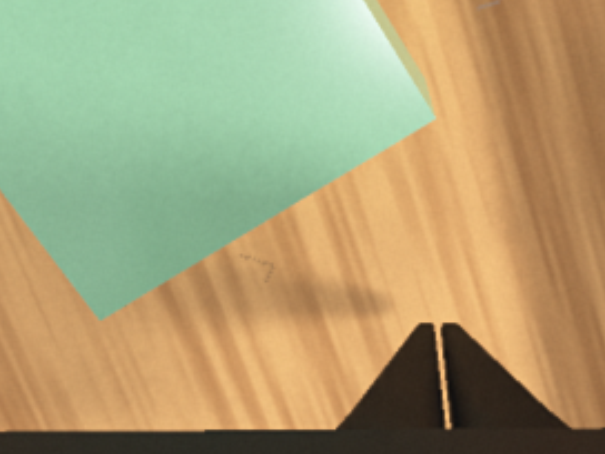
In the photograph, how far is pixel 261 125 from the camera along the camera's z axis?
0.444 feet

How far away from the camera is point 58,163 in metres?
0.139

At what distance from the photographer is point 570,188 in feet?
0.545

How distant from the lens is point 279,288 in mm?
176

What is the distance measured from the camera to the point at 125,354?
0.182 meters

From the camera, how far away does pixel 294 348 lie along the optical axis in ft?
0.588

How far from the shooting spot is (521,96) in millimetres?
162

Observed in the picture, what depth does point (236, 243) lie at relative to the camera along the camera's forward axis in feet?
0.570

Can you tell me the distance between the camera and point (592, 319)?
17.4cm
